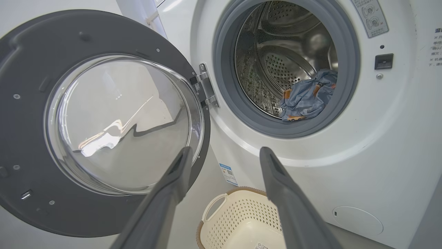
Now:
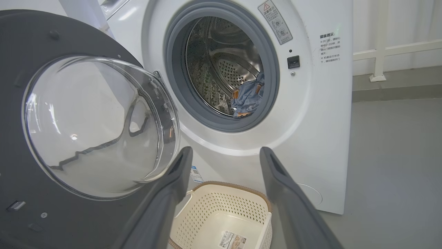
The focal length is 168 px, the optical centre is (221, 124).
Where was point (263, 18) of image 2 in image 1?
[349, 3]
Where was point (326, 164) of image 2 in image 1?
[401, 193]
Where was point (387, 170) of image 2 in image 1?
out of view
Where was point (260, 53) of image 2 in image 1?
[338, 47]
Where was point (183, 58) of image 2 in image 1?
[232, 50]
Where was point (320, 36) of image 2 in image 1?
[436, 30]
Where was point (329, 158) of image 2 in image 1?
[407, 187]
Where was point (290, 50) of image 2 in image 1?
[381, 46]
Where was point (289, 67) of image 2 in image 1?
[376, 68]
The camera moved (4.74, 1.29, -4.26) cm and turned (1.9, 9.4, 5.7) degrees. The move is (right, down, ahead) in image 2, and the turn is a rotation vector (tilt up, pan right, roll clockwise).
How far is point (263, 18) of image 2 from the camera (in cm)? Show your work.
In image 1: (349, 3)
Lens distortion: too large to triangulate
Depth: about 29.3 cm
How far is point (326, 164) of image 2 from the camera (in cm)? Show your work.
In image 1: (401, 193)
Lens distortion: too large to triangulate
Depth: about 37.3 cm
